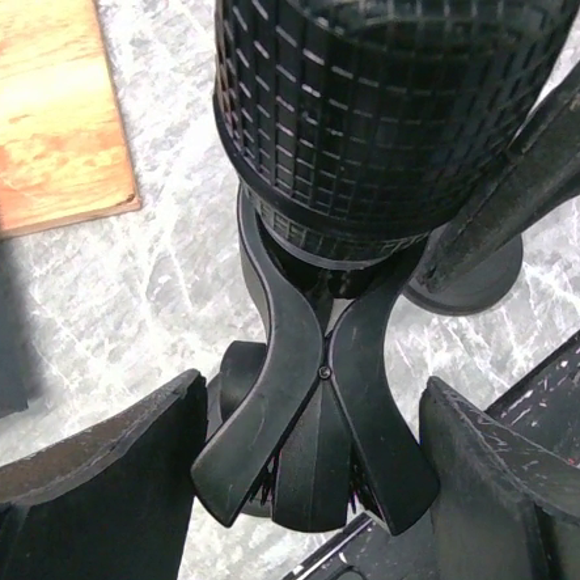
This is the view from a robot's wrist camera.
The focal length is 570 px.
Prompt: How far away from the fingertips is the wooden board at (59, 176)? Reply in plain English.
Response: Right now, the wooden board at (59, 176) is 348 mm from the gripper tips.

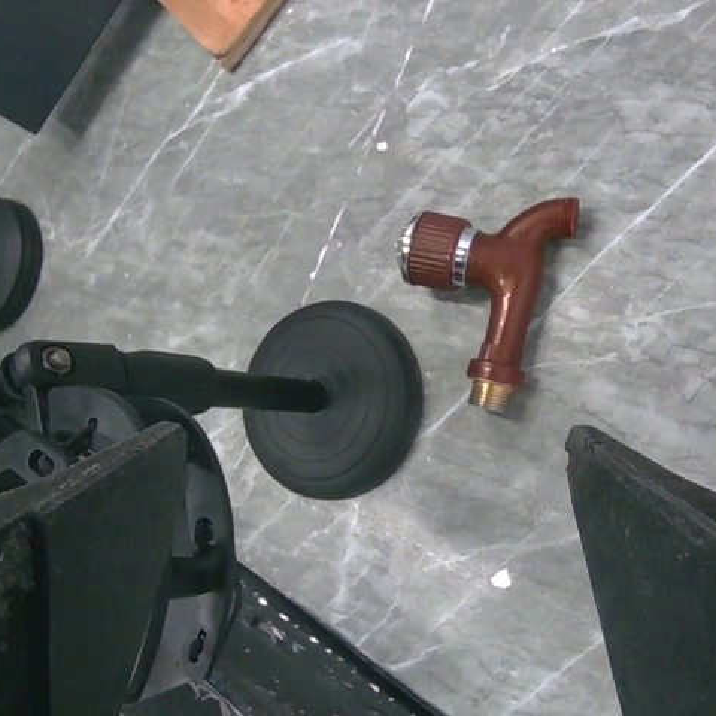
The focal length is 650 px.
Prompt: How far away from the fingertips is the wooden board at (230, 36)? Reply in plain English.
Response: Right now, the wooden board at (230, 36) is 369 mm from the gripper tips.

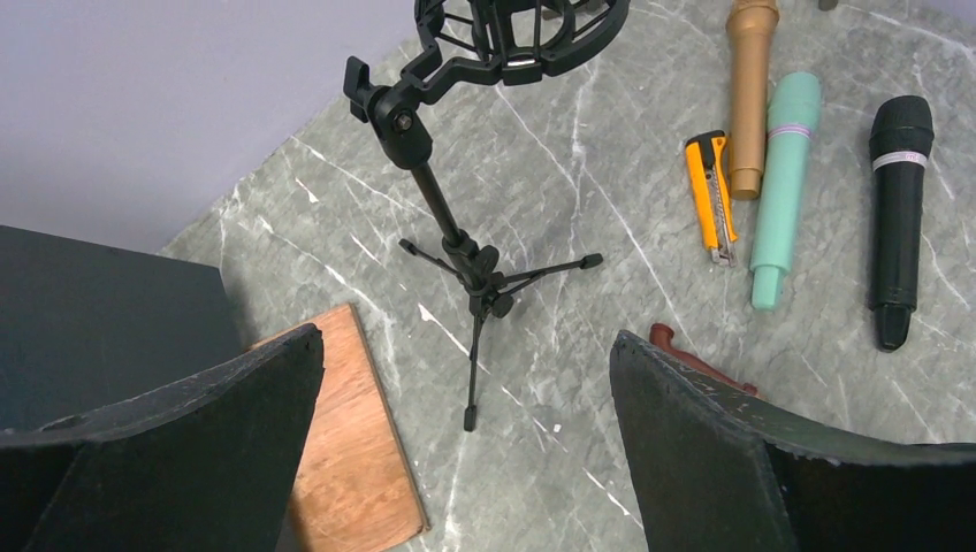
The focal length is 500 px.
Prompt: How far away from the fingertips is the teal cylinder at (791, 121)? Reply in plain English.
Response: Right now, the teal cylinder at (791, 121) is 450 mm from the gripper tips.

